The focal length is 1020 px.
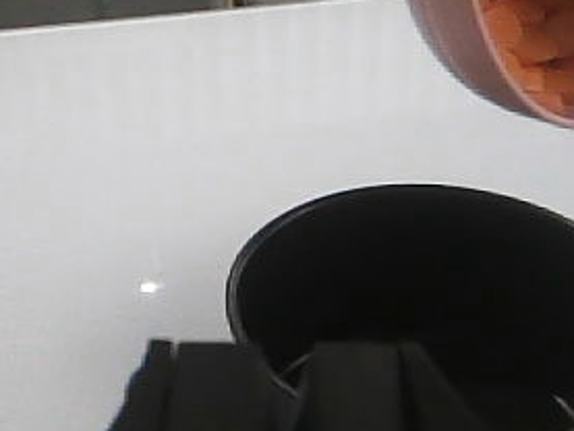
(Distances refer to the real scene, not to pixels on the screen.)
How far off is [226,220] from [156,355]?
51.8 centimetres

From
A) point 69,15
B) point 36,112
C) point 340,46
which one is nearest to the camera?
point 36,112

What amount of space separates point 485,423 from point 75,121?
402 mm

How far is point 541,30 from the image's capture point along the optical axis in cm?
36.9

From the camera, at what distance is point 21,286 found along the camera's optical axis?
1.862 ft

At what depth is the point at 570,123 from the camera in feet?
1.105

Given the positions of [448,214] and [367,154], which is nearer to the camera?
[448,214]

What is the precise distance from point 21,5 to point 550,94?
84.4 cm

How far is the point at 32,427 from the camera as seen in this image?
1.554 ft

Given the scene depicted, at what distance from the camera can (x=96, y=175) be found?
2.223ft

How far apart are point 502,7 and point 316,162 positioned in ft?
1.101

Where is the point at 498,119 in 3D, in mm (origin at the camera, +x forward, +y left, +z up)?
(756, -157, 72)

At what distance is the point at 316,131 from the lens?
2.411ft

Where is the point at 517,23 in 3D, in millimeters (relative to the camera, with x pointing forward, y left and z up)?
(366, -83, 69)

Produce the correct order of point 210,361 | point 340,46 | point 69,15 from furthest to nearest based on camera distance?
point 69,15
point 340,46
point 210,361

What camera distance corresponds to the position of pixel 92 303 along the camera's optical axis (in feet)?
1.822

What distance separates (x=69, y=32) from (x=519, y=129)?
398 mm

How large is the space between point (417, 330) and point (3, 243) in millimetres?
254

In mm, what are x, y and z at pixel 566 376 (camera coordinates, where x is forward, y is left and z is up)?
(469, -127, -73)

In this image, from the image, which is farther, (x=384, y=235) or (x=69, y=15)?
(x=69, y=15)

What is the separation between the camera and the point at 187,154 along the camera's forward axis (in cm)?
70.2

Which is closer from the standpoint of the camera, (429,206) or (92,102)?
(429,206)

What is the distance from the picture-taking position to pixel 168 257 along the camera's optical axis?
59.3 cm
